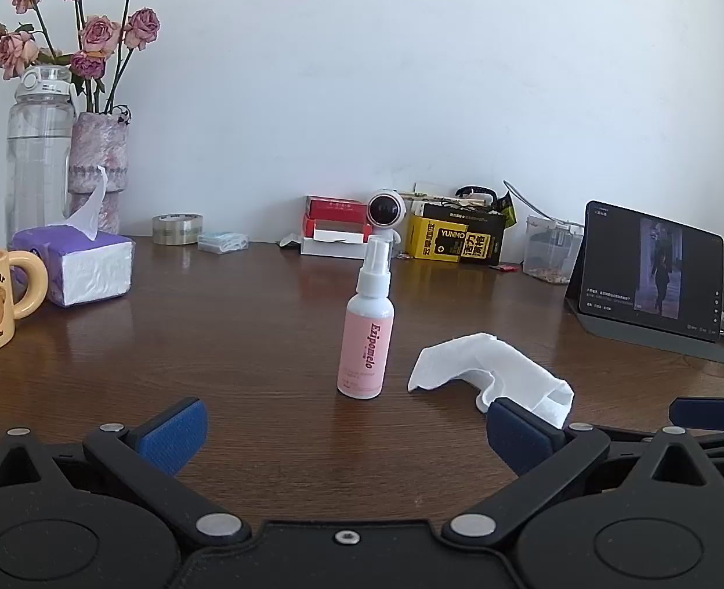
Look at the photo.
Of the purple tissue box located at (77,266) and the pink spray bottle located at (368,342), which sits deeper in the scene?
The farther one is the purple tissue box.
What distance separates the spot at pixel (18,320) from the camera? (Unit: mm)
That's 332 mm.
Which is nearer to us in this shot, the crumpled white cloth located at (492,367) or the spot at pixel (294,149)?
the crumpled white cloth located at (492,367)
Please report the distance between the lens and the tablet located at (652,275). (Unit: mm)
Roughly 599 mm.
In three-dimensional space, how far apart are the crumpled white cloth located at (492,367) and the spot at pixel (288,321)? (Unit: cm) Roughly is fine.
Approximately 22 cm.
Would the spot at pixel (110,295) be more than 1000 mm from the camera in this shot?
no
